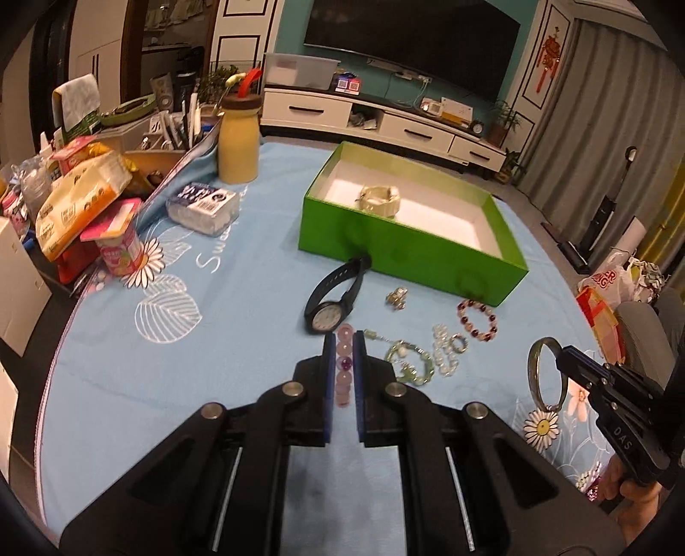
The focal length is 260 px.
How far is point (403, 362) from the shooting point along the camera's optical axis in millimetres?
232

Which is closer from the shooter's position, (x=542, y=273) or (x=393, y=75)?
(x=542, y=273)

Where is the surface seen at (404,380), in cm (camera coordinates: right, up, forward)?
(5.6, -9.8, 21.7)

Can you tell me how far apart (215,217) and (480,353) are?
1.113ft

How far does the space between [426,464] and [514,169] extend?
3.015 m

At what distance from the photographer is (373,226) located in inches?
10.33

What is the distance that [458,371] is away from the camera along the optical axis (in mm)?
234

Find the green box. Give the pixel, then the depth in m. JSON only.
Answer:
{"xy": [410, 252], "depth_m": 0.276}

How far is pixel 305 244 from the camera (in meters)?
0.298

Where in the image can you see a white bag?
[605, 279]

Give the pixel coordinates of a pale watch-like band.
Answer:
(380, 199)

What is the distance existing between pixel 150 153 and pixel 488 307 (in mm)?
540

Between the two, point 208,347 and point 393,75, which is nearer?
point 208,347

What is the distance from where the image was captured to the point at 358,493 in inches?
5.61

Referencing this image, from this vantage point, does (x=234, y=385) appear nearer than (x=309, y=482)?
No

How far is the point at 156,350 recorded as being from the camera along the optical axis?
0.181 meters

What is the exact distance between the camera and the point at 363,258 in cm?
28.5

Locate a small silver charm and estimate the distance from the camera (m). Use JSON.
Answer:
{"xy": [396, 297], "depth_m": 0.270}

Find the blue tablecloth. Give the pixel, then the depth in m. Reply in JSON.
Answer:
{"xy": [129, 364], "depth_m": 0.162}

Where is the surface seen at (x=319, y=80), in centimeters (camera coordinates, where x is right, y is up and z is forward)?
(-15.4, 126.7, 141.3)

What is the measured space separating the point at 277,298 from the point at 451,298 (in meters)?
0.205

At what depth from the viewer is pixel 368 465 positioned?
160 mm

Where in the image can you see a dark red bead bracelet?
[477, 320]
